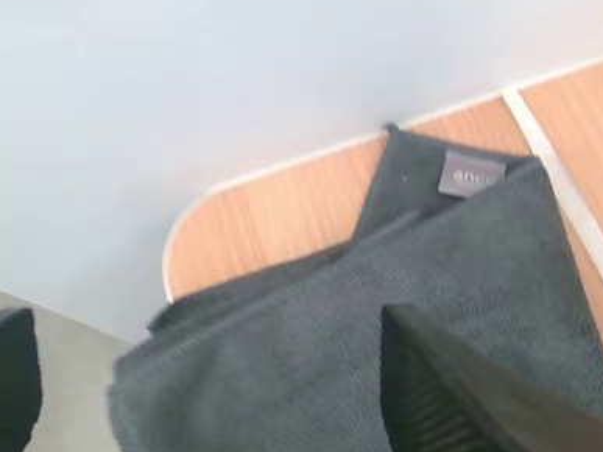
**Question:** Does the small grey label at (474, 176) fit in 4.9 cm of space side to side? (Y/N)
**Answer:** Y

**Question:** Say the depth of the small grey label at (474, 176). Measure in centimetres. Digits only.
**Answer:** 35.6

